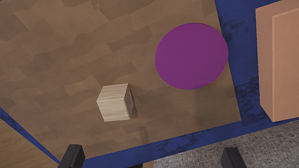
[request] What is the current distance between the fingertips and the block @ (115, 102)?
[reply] 118 millimeters from the fingertips.
